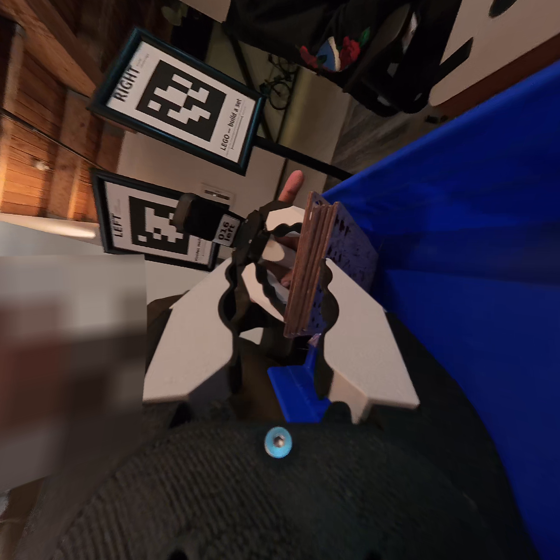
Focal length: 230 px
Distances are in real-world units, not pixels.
The spot at <10, 90> and the spot at <452, 394> sit about 395.9 cm from each other.
Between the spot at <383, 94> and the spot at <10, 90>, the one closer to the camera is the spot at <383, 94>.
The spot at <452, 394> is at a depth of 6.3 cm.
The estimated distance from the spot at <55, 129> to the spot at <164, 32> is 328.4 cm.
Of the spot at <538, 378> and the spot at <164, 32>, the one with the larger depth is the spot at <164, 32>.
The spot at <362, 26> has a depth from the camera of 51.1 cm.
From where the picture was taken, the spot at <55, 129> is about 325.1 cm away.
In the real scene, the spot at <383, 94> and the spot at <538, 378> are separated by 79.4 cm, point to point.
